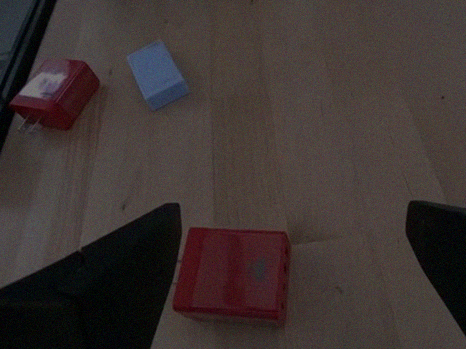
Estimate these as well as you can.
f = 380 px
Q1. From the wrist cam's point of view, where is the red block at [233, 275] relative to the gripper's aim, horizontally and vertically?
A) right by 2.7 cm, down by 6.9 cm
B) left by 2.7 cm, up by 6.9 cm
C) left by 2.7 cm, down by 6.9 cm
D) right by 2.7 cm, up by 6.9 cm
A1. C

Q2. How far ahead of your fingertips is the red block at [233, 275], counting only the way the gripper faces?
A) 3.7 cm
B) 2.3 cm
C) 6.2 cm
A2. C

